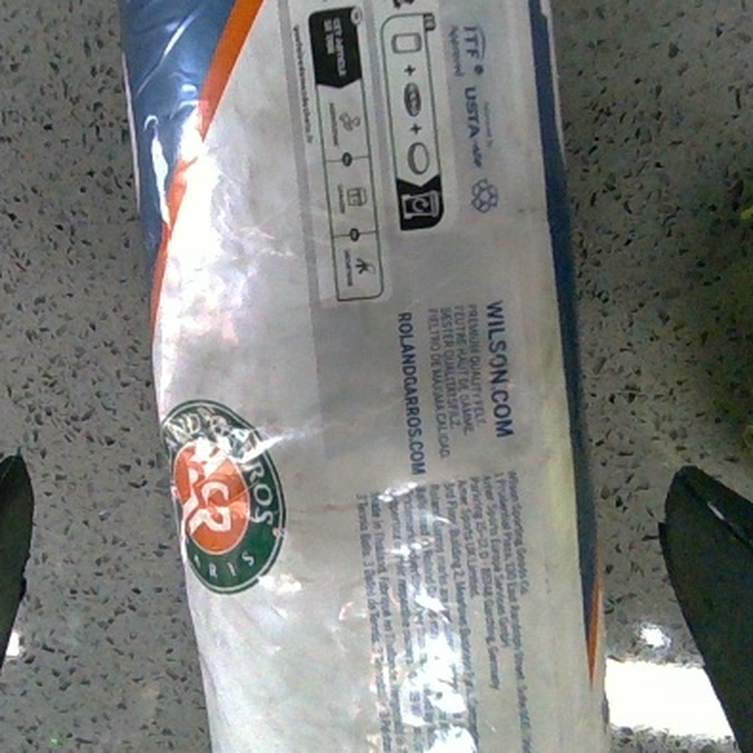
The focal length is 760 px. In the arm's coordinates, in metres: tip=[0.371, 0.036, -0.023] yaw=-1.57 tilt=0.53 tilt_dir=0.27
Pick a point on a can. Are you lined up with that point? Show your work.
Can: pixel (336, 10)
Spot straight below the gripper: (332, 479)
Offset right in the picture ≈ 0.000 m
Offset up in the picture ≈ 0.062 m
Picture right, in the arm's axes = (cos(yaw), sin(yaw)) = (cos(-1.57), sin(-1.57)) = (0.001, -1.000)
Picture up, in the arm's axes = (-sin(yaw), cos(yaw)) = (1.000, 0.001)
Move = offset right × picture right + offset up × picture up = 0.000 × (0.001, -1.000) + 0.062 × (1.000, 0.001) = (0.062, 0.000) m
Target = tip + move = (0.371, 0.036) + (0.062, 0.000) = (0.433, 0.036) m
Length of the move = √(0.062² + 0.000²) = 0.062 m
Lined up (within 0.02 m)? 0.062 ≥ 0.02, so no
